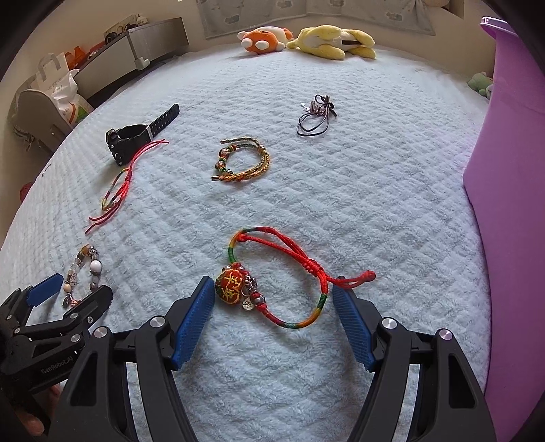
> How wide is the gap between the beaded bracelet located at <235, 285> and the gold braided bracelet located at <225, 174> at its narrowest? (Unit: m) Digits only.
0.05
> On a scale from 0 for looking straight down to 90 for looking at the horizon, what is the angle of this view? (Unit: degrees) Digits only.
34
